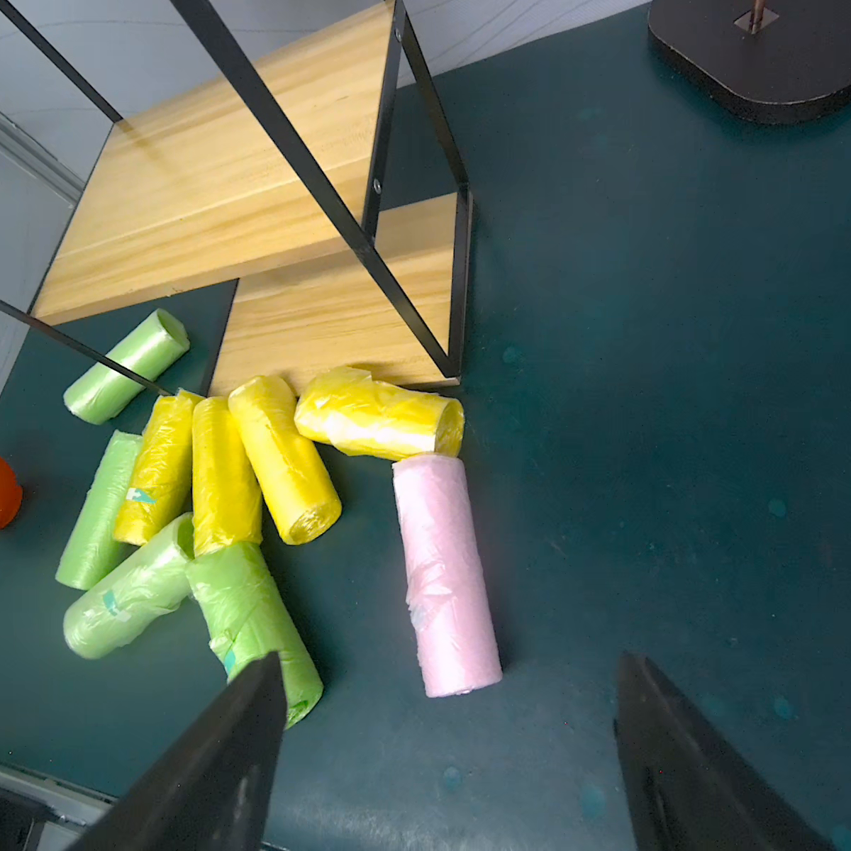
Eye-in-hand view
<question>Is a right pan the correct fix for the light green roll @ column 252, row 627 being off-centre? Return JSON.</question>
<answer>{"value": "no"}</answer>
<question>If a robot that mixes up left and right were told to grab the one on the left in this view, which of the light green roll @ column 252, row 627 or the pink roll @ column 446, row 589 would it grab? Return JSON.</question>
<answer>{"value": "the pink roll"}</answer>
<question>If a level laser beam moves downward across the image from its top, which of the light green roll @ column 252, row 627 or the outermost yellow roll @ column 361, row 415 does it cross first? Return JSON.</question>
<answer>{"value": "the outermost yellow roll"}</answer>
